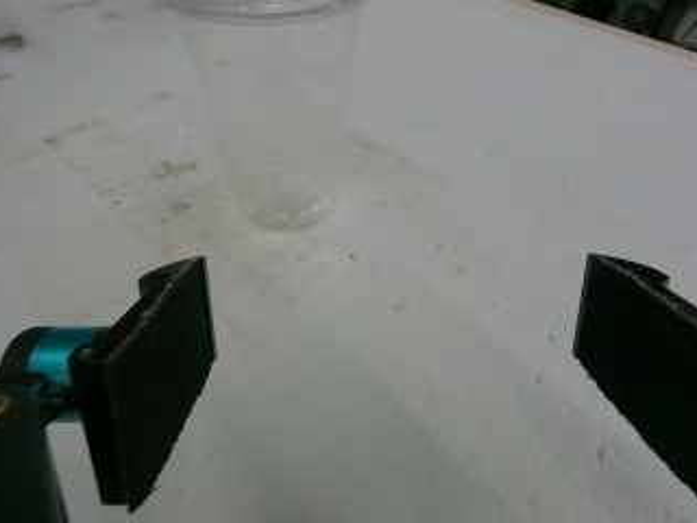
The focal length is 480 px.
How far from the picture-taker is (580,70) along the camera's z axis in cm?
31.5

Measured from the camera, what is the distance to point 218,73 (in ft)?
0.530

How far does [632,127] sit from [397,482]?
0.243m

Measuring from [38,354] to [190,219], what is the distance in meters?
0.144

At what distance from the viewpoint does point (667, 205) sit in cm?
22.5

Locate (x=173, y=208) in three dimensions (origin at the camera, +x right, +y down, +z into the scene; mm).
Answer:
(-80, -24, 215)

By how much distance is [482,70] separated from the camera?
31.3cm

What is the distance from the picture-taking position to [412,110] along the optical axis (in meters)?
0.277

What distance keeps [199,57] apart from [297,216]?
0.073 meters

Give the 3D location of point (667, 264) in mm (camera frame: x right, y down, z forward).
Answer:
(134, 1, 199)

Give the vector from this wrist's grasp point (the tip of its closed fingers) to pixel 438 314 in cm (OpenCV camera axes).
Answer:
(2.7, 1.4, 6.7)

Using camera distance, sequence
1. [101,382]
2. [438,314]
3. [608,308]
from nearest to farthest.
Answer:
[101,382]
[608,308]
[438,314]

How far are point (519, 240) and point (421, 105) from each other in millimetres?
115

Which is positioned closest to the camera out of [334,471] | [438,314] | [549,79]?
[334,471]

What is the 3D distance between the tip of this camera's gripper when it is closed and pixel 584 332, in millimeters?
45

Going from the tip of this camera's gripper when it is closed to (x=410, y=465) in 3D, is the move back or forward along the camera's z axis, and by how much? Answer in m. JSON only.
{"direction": "forward", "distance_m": 0.030}

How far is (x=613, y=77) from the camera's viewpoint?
31.0cm

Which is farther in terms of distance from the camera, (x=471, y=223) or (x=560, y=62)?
(x=560, y=62)

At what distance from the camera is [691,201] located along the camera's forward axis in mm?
228

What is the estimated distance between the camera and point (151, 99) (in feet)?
0.917

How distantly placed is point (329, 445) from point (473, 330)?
0.222ft

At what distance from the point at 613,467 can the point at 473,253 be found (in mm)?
92

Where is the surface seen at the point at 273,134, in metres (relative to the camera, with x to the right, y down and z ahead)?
(-0.028, -0.048, 0.176)

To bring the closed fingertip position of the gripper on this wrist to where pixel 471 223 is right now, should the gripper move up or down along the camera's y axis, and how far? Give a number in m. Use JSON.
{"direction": "up", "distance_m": 0.024}

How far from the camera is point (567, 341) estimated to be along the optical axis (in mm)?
173

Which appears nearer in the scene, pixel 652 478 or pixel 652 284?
pixel 652 284

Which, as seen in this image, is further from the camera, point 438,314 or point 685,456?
point 438,314
